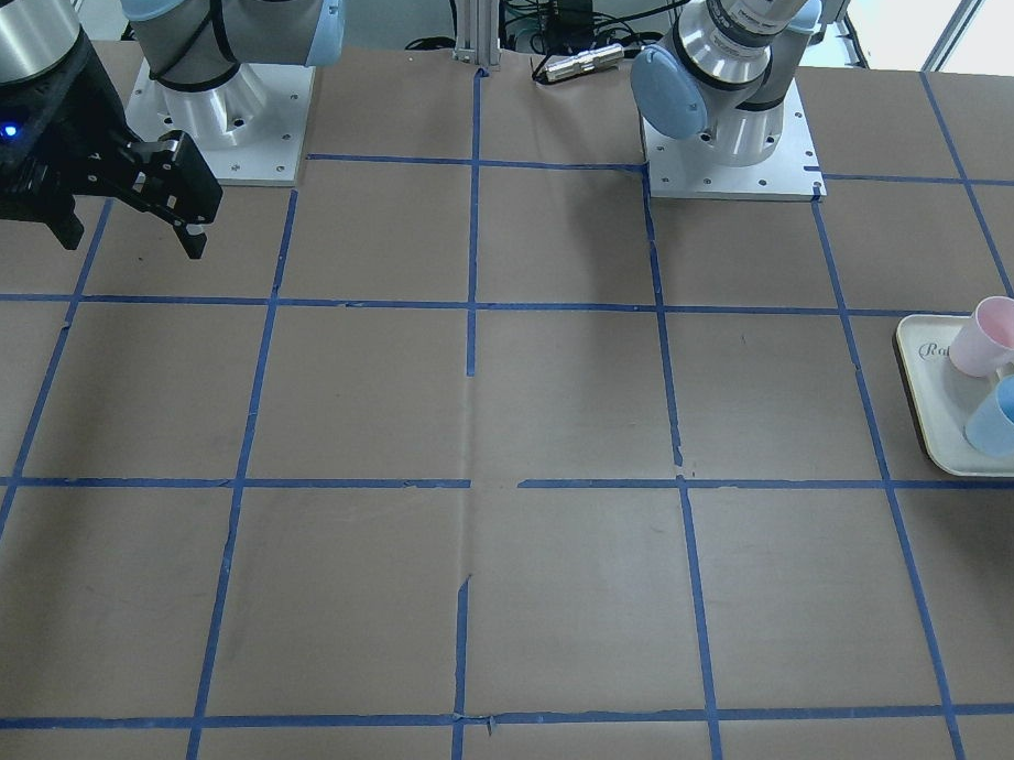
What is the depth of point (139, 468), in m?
0.843
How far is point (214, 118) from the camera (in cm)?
103.6
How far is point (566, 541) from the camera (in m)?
0.826
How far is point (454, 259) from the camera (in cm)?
100.2
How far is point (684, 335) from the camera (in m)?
0.962
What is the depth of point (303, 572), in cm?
80.1
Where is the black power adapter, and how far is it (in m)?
(570, 10), 2.268 m
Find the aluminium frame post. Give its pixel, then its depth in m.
(477, 41), 1.158 m
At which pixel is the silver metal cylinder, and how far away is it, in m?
(582, 62), 1.178 m
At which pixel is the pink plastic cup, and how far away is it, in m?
(1000, 329), 0.935 m
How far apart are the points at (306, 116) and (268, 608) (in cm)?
69.9
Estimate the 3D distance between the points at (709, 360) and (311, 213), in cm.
56.2
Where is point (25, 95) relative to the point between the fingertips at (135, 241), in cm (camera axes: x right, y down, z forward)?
1.9, -5.3, -15.2
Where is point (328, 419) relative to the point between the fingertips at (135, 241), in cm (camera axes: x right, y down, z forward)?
5.7, 15.1, 32.2
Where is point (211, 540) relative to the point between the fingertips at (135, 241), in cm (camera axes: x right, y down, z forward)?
-4.4, 27.3, 24.1
